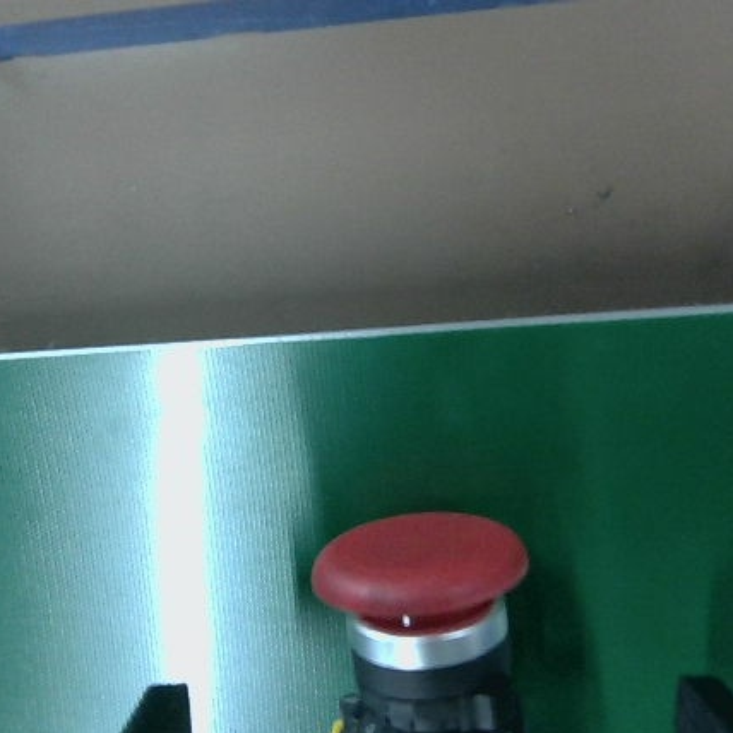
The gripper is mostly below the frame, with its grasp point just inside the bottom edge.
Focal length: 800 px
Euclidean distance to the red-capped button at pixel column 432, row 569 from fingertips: 3.3 centimetres.
